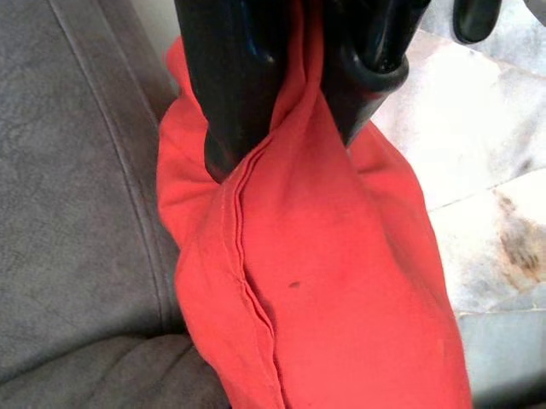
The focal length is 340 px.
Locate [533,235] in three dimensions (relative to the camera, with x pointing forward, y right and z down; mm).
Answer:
(683, 526, 68)

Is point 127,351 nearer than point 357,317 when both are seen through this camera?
No

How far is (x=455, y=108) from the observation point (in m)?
0.601

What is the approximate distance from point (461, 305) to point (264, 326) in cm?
79.6

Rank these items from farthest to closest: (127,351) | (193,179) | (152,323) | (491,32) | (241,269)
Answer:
(491,32), (152,323), (127,351), (193,179), (241,269)

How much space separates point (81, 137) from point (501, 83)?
675mm

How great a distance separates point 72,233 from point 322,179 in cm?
16.6

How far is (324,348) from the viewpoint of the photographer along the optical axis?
0.067 meters

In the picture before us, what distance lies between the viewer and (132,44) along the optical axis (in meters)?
0.247

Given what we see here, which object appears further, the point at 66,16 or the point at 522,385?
the point at 522,385

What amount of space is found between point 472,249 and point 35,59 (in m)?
0.751

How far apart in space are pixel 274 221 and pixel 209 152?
0.035 metres

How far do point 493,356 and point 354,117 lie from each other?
36.94 inches

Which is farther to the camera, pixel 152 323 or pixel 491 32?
pixel 491 32

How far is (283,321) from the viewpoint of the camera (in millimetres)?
65

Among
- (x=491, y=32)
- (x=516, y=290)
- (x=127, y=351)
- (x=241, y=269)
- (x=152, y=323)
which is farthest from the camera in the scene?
(x=516, y=290)

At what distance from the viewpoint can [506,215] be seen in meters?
0.667

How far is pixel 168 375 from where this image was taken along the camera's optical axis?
0.159m

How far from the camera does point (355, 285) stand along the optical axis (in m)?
0.066

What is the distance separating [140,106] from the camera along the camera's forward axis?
0.754 ft

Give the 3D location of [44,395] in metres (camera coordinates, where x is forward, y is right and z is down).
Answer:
(0.156, -0.107, 0.090)

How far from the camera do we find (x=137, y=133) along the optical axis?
218mm

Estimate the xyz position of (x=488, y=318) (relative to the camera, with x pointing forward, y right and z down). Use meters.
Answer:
(0.736, 0.468, 0.256)
